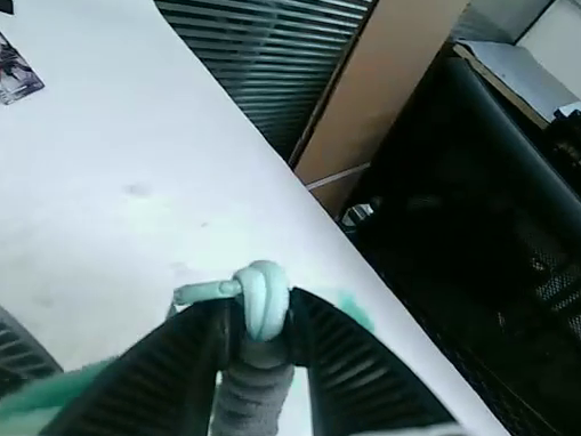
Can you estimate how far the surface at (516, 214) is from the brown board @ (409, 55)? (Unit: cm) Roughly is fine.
75
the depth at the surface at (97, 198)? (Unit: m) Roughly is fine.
0.46
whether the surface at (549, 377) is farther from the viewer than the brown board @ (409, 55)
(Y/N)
N
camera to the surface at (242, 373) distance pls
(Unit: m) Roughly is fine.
0.13
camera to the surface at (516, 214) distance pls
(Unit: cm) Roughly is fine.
56
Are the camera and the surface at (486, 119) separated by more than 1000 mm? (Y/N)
N
